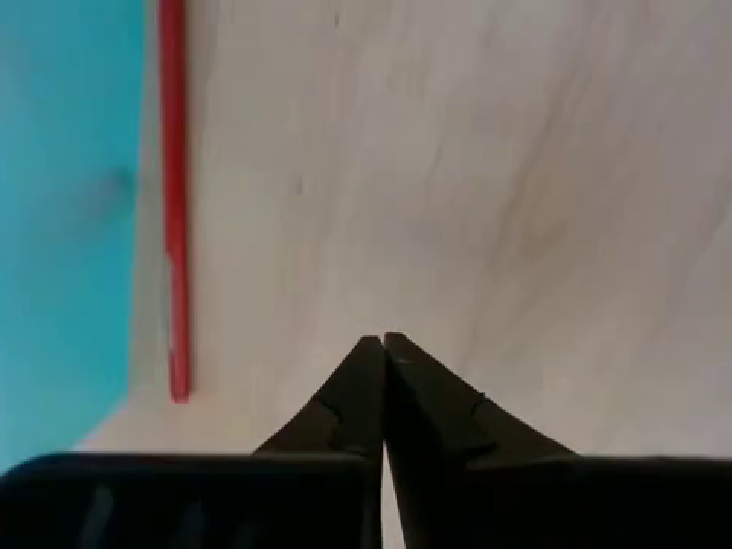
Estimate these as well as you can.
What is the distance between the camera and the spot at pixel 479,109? 13.0 cm.
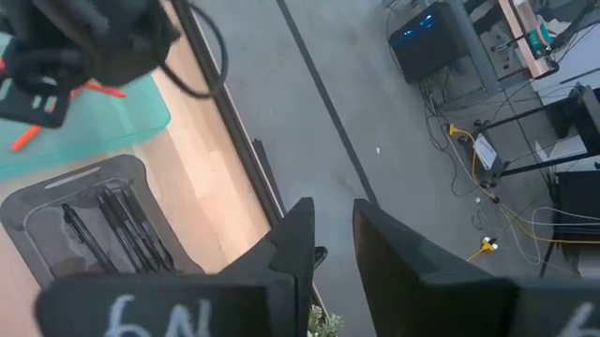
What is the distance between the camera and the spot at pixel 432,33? 255.9 cm.
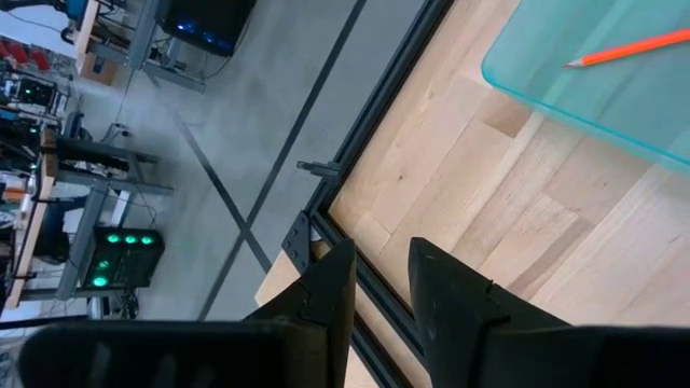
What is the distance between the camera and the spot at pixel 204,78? 297.9 cm.
